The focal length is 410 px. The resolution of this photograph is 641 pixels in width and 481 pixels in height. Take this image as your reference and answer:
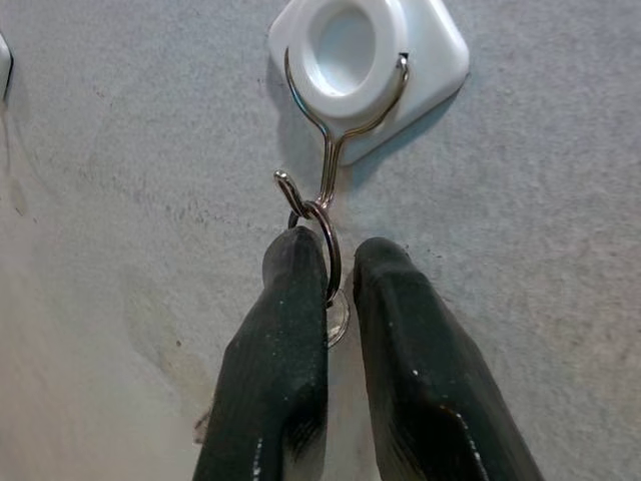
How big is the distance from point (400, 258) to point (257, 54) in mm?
71

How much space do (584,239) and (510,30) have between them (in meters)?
0.04

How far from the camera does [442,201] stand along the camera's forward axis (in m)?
0.09

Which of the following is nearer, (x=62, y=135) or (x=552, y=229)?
(x=552, y=229)

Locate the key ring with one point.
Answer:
(323,242)

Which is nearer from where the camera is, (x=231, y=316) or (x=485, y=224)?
(x=485, y=224)

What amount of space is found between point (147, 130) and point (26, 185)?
0.444 ft

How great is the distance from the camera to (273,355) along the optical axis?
6.0 cm

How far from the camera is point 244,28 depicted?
0.12 m

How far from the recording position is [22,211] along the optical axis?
257 millimetres

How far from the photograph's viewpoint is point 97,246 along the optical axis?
0.21 metres

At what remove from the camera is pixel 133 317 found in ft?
0.67

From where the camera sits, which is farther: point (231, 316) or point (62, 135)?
point (62, 135)

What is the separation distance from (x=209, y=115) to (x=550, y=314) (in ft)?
0.38

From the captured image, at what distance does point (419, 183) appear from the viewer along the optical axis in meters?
0.10

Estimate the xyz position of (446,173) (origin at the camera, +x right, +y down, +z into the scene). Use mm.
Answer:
(28, -14, 91)

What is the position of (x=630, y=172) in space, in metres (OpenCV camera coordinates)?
(0.056, -0.011, 0.072)

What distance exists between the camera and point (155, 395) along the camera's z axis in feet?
0.69
